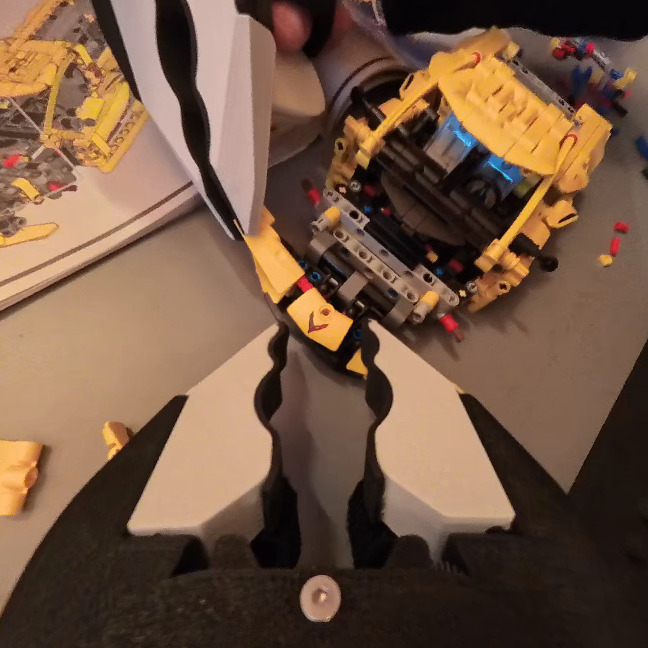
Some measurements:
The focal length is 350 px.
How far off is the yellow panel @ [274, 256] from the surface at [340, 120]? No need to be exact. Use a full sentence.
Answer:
Going straight from the surface at [340, 120] to the yellow panel @ [274, 256] covers 13 cm.
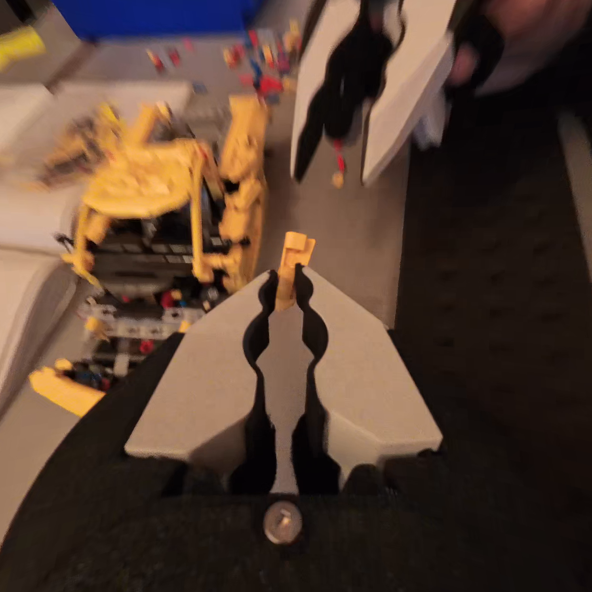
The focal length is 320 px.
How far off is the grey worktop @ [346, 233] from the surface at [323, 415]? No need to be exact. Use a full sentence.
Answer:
Going straight from the surface at [323, 415] to the grey worktop @ [346, 233] covers 19 cm.
